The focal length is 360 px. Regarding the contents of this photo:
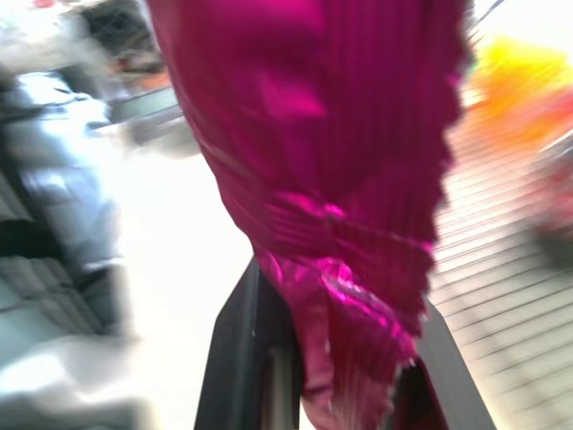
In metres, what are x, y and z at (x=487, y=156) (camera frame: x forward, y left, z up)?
(0.399, -0.223, 0.065)

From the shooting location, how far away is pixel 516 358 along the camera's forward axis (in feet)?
0.778

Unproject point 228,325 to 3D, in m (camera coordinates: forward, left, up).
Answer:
(0.064, 0.010, -0.020)

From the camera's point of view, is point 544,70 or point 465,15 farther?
point 544,70

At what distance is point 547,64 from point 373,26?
0.417 metres

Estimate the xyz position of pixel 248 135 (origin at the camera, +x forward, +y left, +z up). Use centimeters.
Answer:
(6.2, 0.7, 1.4)

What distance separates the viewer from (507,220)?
1.068ft

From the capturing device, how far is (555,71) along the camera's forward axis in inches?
14.12

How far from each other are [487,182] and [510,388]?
0.698 feet

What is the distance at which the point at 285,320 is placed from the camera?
2.54 inches

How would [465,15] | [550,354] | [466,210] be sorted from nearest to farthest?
1. [465,15]
2. [550,354]
3. [466,210]

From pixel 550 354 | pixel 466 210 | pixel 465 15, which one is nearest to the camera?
pixel 465 15

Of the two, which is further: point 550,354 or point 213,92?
point 550,354

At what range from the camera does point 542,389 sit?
0.221 metres

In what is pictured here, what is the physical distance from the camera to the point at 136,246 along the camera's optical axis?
40.2 centimetres

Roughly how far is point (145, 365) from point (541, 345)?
0.293m

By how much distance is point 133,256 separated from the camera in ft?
1.286

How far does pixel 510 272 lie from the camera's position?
287 mm

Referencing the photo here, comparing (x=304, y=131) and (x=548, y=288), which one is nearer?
(x=304, y=131)

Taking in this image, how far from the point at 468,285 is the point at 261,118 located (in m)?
0.278

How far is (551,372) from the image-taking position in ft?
0.748

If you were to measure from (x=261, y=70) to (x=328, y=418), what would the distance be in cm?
6.8
